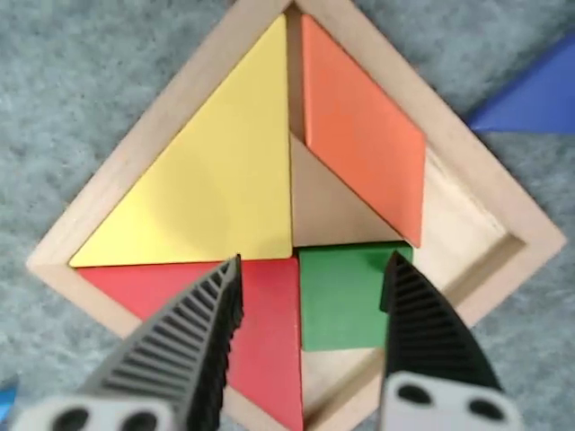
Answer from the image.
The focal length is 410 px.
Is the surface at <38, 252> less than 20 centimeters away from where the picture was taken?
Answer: yes
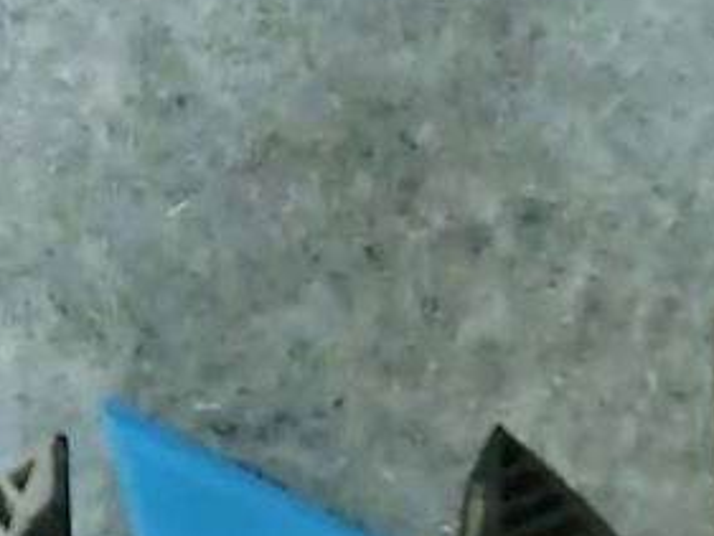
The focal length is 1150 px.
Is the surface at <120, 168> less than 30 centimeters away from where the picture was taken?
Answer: yes
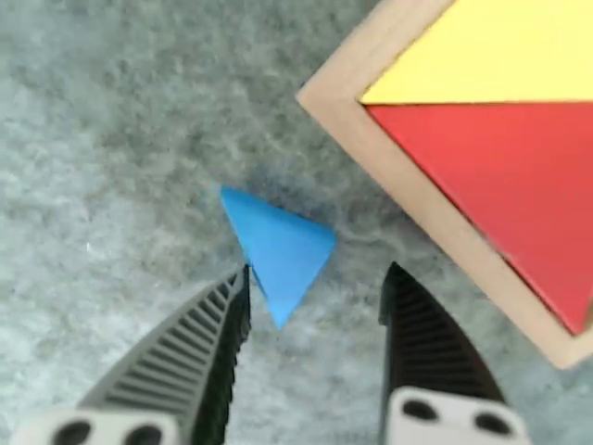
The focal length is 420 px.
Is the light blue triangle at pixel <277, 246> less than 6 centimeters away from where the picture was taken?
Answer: no
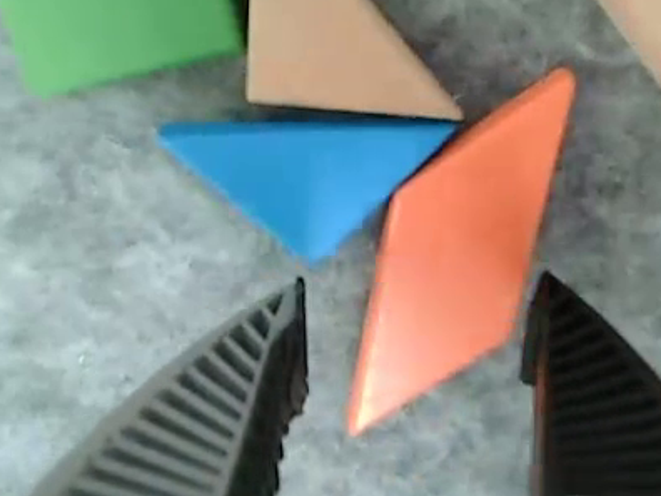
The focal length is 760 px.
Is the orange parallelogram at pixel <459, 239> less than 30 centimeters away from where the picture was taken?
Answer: yes
